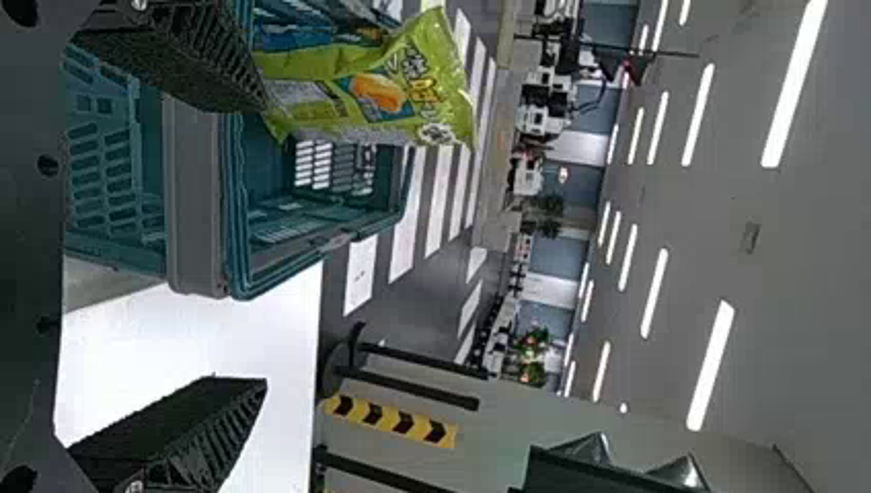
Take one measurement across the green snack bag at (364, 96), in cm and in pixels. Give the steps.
True span ≈ 10.8 cm
Edges: (356, 30), (371, 142)
Span in the image = √((371 - 356)² + (142 - 30)²) = 113 px
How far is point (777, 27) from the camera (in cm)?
388.5
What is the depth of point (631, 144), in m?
10.28
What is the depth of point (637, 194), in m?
8.55
